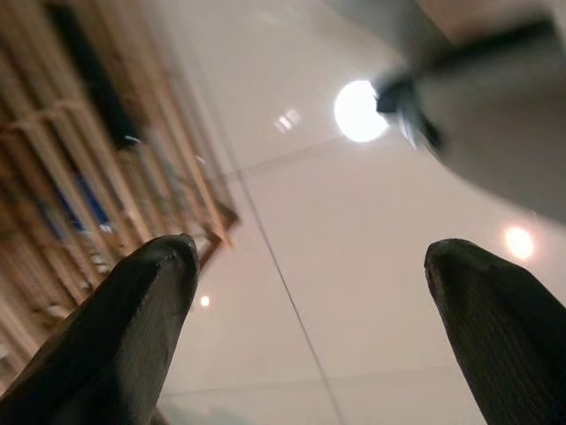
[INFO] camera depth of the spot at pixel (319,165): 68.4 cm.
[INFO] the spot at pixel (58,189) or the spot at pixel (367,354) in front: The spot at pixel (58,189).
[INFO] depth to the spot at pixel (450,309): 8.9 cm.
[INFO] the spot at pixel (275,166) distance to camera: 69.6 cm.
[INFO] the spot at pixel (62,240) depth (from camera): 49.9 cm.
[INFO] viewer distance to the spot at pixel (86,228): 48.3 cm.
